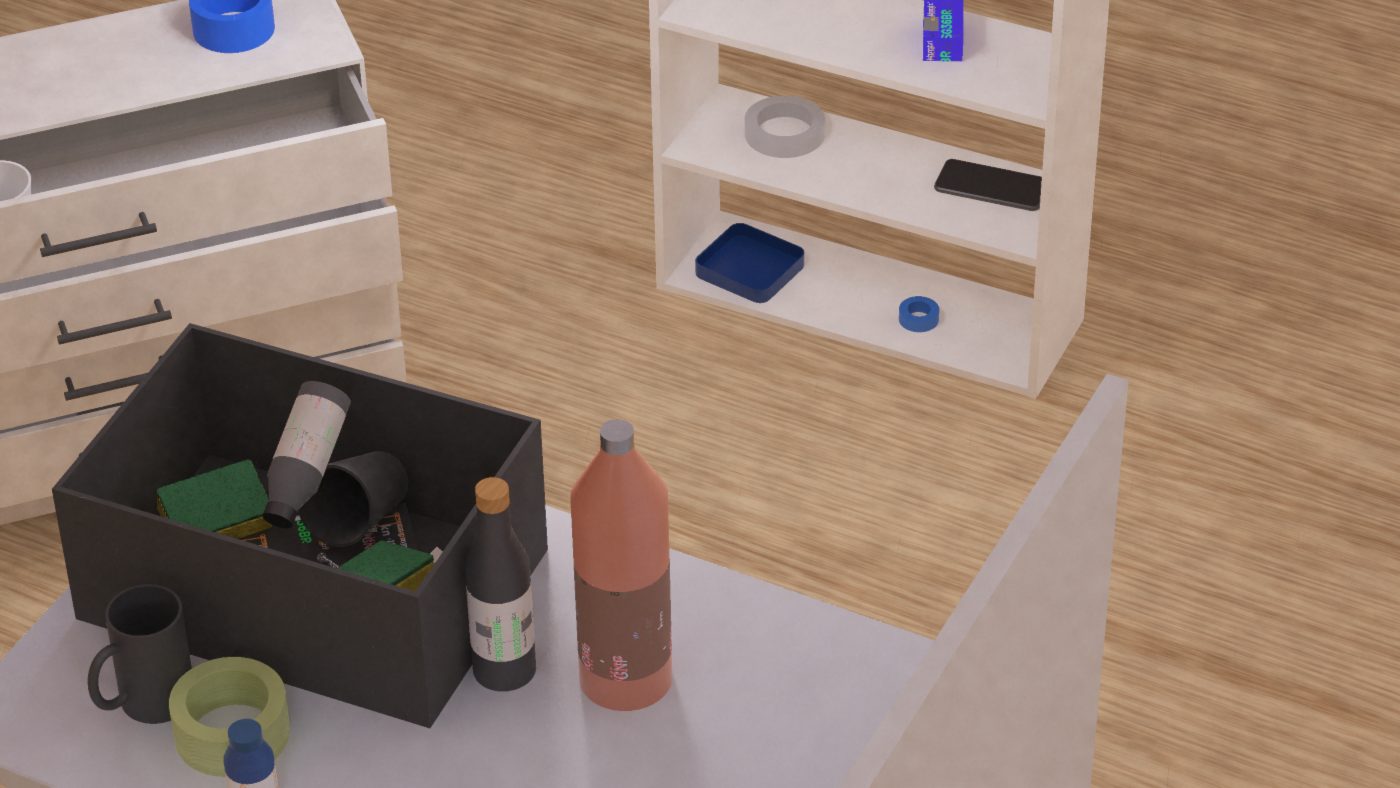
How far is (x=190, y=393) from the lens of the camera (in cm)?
337.5

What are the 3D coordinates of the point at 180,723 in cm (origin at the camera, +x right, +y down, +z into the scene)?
(-47.3, 30.0, 310.7)

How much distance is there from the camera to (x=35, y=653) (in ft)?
10.646

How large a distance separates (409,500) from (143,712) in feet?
1.191

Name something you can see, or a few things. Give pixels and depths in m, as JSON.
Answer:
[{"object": "mug", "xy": [143, 652], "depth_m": 3.112}]

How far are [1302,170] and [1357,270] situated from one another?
0.772 feet

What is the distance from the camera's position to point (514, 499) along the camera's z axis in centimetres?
322.1

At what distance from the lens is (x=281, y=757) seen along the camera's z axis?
3.140 m

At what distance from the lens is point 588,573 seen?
307.7 cm

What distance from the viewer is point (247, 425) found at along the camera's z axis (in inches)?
133.85

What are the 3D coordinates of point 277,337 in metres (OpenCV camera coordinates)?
(-0.524, -0.070, 4.226)

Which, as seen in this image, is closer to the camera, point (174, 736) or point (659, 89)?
point (174, 736)

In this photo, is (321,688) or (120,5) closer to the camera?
(321,688)

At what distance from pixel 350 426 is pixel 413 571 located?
208mm

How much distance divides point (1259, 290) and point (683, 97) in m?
0.847

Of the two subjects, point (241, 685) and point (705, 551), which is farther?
point (705, 551)

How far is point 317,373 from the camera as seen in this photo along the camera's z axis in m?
3.310

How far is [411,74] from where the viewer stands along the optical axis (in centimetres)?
513.8
